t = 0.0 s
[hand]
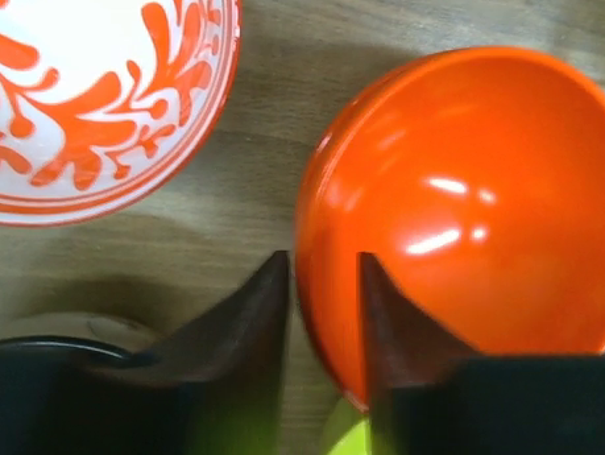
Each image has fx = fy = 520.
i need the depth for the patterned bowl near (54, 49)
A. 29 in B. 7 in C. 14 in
B.
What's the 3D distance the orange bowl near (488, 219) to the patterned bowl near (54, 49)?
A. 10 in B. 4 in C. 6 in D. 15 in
C.
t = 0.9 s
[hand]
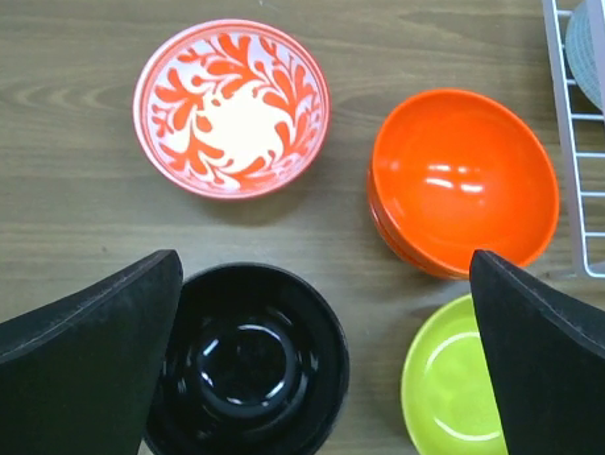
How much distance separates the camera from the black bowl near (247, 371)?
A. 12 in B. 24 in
A.
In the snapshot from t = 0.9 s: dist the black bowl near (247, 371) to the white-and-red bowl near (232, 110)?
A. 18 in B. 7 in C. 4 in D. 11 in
B.
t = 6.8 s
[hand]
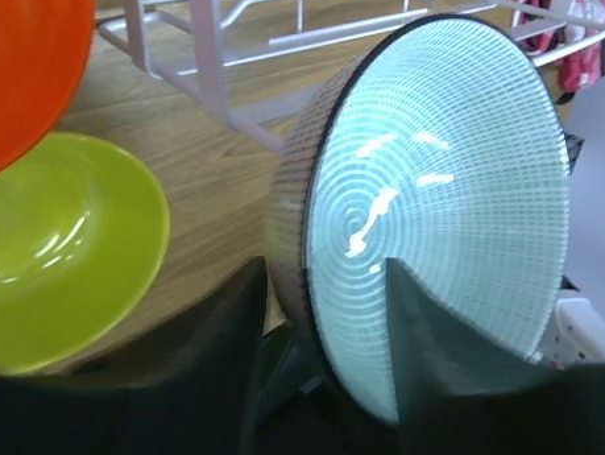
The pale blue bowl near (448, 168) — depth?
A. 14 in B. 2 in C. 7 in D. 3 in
C.
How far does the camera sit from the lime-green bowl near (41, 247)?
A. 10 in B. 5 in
A.
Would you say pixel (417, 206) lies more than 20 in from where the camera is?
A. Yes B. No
B.
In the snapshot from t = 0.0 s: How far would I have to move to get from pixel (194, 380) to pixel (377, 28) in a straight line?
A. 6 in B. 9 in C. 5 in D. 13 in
A.
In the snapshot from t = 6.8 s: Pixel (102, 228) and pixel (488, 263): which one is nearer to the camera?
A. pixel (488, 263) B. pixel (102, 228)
A.
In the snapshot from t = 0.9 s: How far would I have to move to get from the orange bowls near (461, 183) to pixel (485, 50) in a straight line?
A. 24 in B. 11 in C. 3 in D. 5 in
D.
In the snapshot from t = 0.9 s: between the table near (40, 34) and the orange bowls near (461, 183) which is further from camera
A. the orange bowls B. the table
B.
